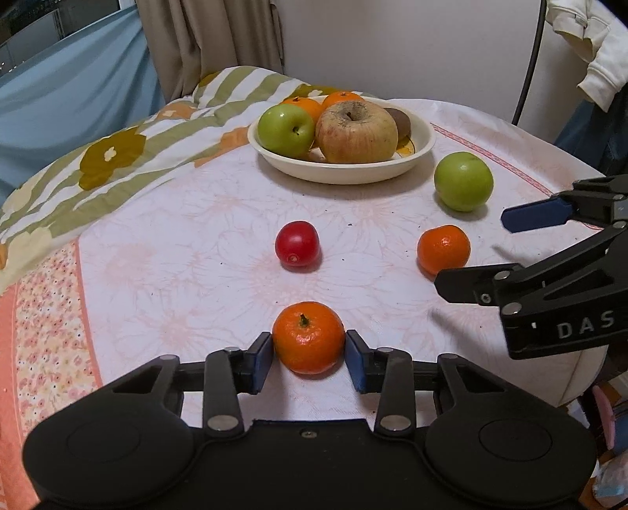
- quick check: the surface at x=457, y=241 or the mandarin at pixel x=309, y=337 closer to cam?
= mandarin at pixel x=309, y=337
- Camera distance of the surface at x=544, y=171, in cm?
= 26.0
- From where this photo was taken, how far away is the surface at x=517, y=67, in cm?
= 52.0
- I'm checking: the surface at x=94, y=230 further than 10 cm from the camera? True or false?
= True
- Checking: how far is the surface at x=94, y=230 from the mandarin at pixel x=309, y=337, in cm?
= 27.3
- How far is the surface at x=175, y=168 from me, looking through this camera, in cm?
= 64.5
